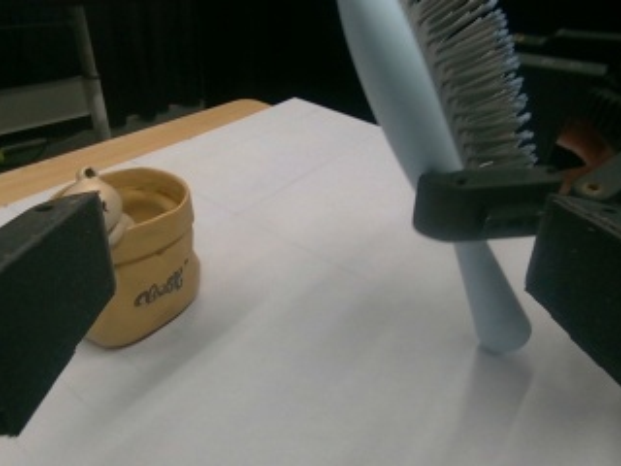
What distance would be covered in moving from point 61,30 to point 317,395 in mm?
1741

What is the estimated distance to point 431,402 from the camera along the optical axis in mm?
230

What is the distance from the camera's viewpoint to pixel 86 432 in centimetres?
19.7

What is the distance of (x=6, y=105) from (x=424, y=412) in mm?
1714

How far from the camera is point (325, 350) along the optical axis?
25.2 centimetres

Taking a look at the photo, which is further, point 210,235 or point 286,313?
point 210,235

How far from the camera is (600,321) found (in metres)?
0.073

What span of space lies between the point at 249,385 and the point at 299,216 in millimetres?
175

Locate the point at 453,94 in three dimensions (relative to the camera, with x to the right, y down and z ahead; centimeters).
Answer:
(5.1, -5.0, 15.3)

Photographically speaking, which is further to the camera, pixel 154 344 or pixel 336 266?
pixel 336 266

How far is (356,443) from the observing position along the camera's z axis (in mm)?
207

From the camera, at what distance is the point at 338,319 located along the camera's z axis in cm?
27.4

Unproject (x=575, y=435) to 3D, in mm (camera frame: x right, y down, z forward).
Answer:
(139, 107, 223)

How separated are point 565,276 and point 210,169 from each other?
38.2 centimetres

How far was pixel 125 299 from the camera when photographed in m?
0.219

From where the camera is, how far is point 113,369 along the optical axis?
22.7 centimetres

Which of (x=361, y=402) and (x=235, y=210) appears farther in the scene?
(x=235, y=210)

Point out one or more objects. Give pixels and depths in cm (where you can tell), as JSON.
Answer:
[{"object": "table", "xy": [315, 321], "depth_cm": 27.1}, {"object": "cup", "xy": [142, 255], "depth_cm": 21.6}, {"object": "hairbrush", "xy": [449, 117]}]
